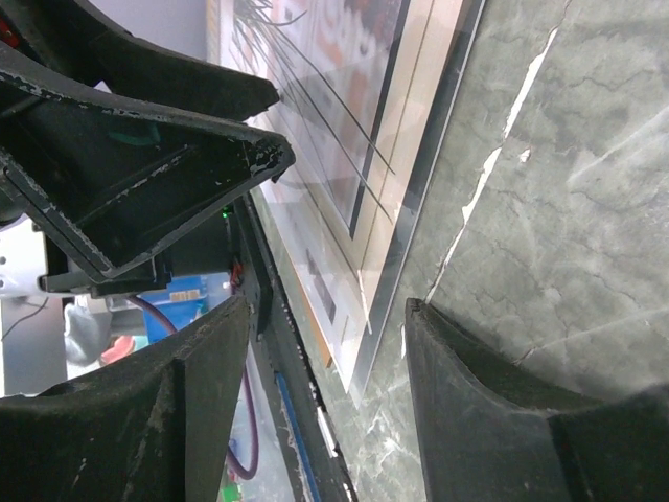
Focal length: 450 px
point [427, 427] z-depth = 10.3 centimetres
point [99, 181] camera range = 16.6 centimetres
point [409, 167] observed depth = 14.5 centimetres
